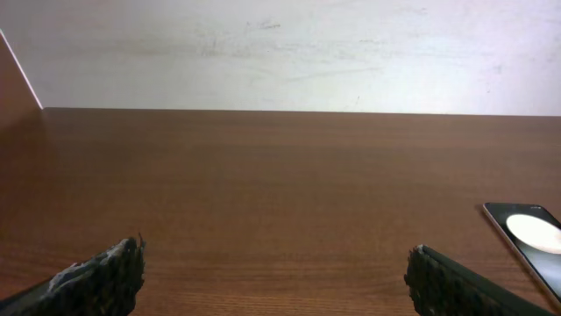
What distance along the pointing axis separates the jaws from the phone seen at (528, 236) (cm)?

approx. 17.0 centimeters

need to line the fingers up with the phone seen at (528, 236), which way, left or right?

right

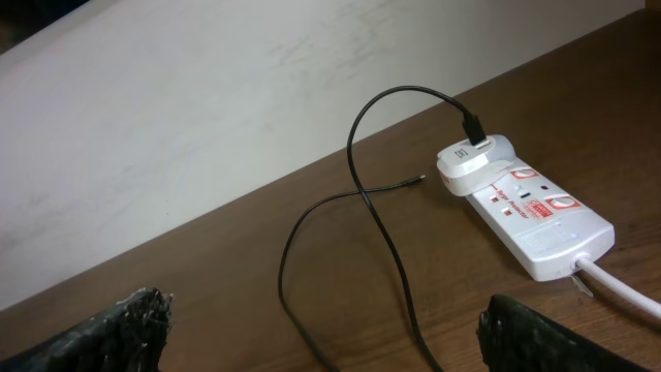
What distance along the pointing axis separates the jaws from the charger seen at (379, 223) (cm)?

approx. 26.4 centimeters

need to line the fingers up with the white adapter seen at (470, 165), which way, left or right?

right

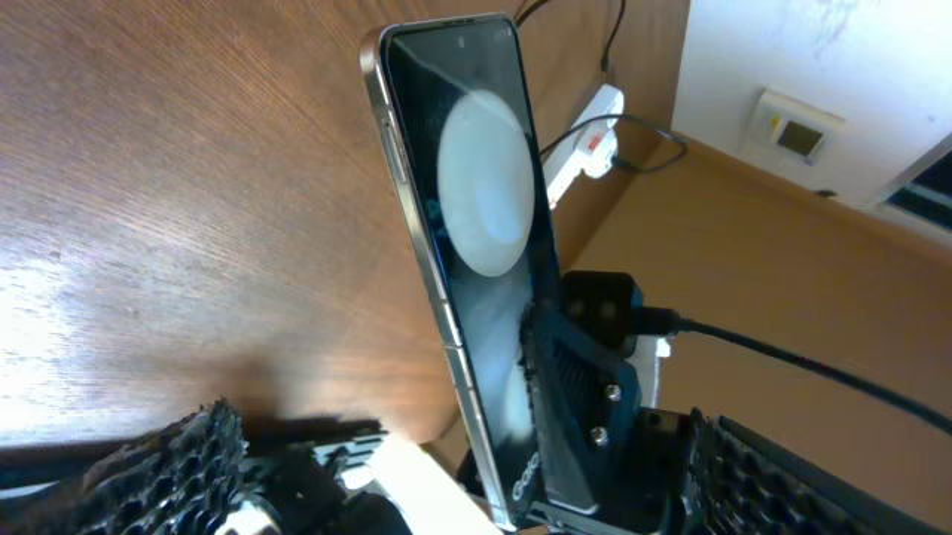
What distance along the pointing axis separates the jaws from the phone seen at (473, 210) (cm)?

approx. 6.6 centimeters

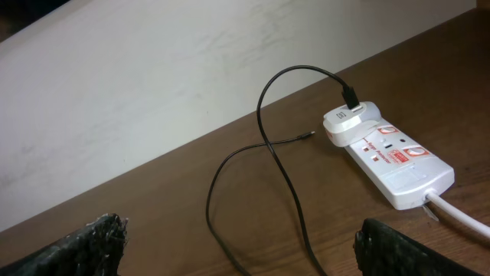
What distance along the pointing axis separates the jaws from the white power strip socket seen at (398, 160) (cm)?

approx. 16.8 centimeters

